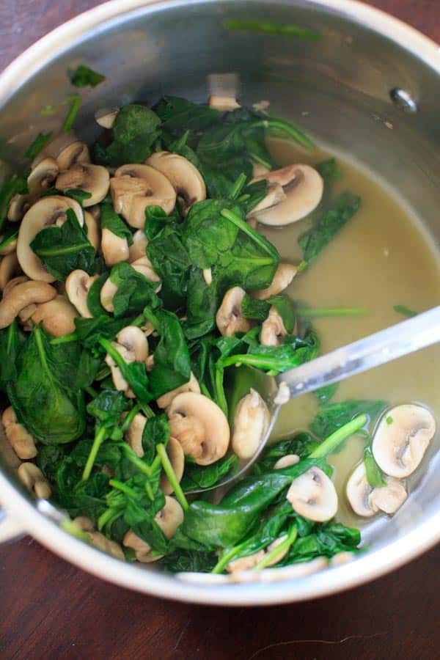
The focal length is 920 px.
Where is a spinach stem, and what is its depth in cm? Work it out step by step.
Position in the image: (171, 476)
Edges: (158, 444), (185, 510)
Size in the image = sqrt((185 - 158)**2 + (510 - 444)**2) = 71 px
Physical size ~ 3.4 cm
Distance = focal length * physical size / size in the image = 920 * 3.4 / 71 = 44.1 cm
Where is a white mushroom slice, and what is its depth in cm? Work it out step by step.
Position in the image: (38, 223)
Edges: (23, 271), (59, 195)
Size in the image = sqrt((59 - 23)**2 + (271 - 195)**2) = 84 px
Physical size ~ 4.3 cm
Distance = focal length * physical size / size in the image = 920 * 4.3 / 84 = 47.1 cm
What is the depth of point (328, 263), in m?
0.52
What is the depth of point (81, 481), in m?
0.44
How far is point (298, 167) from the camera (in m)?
0.51
